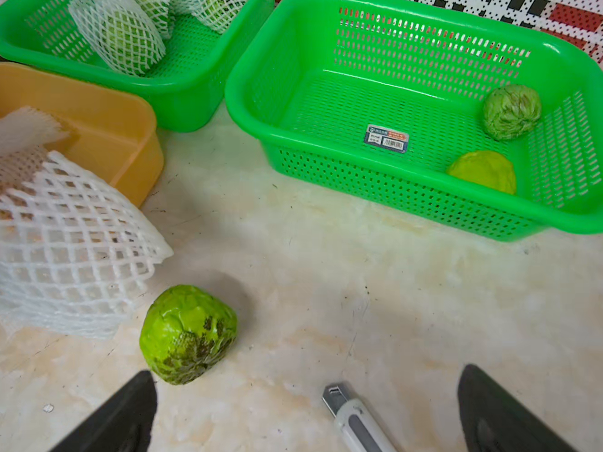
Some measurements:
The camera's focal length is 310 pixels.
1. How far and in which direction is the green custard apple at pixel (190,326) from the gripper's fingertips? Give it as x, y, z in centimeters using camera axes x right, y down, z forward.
(-8.0, 2.3, 12.5)
